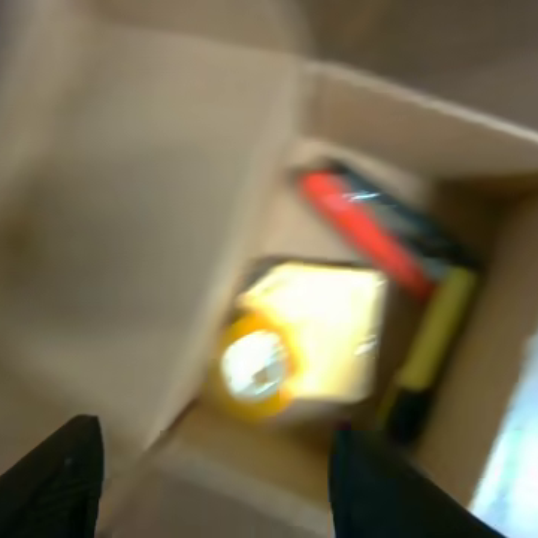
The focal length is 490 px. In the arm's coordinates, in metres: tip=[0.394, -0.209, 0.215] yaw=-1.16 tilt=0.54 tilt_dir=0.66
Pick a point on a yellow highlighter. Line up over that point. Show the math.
Yellow highlighter: at (405, 405)
Going straight down, the gripper lands at: (256, 347)
Offset right in the image ≈ 0.086 m
Offset up in the image ≈ -0.032 m
Image right, in the arm's axes = (cos(yaw), sin(yaw)) = (cos(-1.16), sin(-1.16)) = (0.399, -0.917)
Image up, in the arm's axes = (-sin(yaw), cos(yaw)) = (0.917, 0.399)
Move = offset right × image right + offset up × image up = 0.086 × (0.399, -0.917) + (-0.032) × (0.917, 0.399) = (0.005, -0.092) m
Target = tip + move = (0.394, -0.209) + (0.005, -0.092) = (0.399, -0.301) m
Length of the move = √(0.005² + (-0.092)²) = 0.092 m
Lined up already (within 0.02 m)? 0.092 ≥ 0.02, so no
